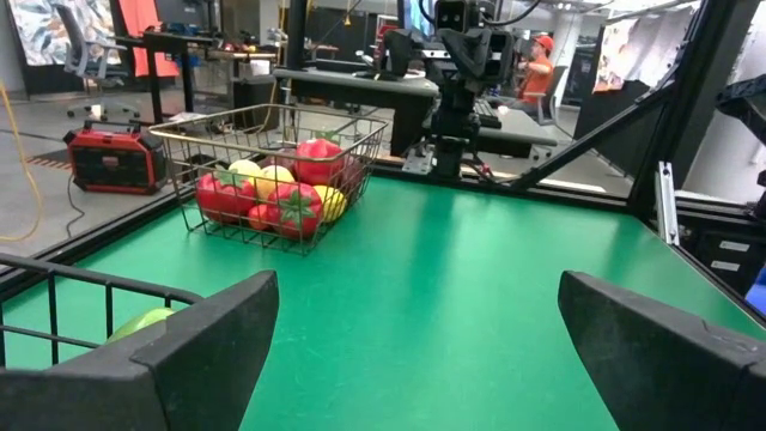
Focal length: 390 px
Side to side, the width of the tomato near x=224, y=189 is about 70 millimetres.
